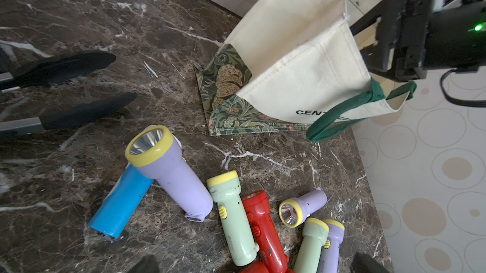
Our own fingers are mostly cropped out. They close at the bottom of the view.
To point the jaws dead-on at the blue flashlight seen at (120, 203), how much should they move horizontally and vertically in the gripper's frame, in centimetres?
left: 13.3 cm, then down: 4.3 cm
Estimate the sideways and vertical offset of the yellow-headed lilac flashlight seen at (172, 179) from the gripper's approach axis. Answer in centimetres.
left: 8.6 cm, then down: 2.9 cm
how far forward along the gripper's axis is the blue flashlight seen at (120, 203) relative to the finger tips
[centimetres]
~9.3 cm
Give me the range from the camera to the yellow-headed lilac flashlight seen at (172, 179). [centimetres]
~20.8 cm
